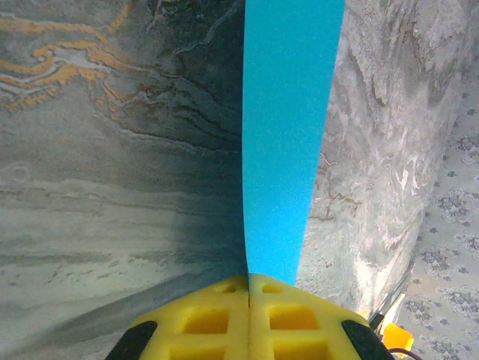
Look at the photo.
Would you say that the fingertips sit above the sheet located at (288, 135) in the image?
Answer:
No.
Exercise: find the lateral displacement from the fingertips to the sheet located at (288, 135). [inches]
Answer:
Right by 0.7 inches.
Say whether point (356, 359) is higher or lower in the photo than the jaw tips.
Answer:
Lower.
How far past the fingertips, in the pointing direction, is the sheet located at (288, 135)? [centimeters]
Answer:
About 5.3 centimeters.
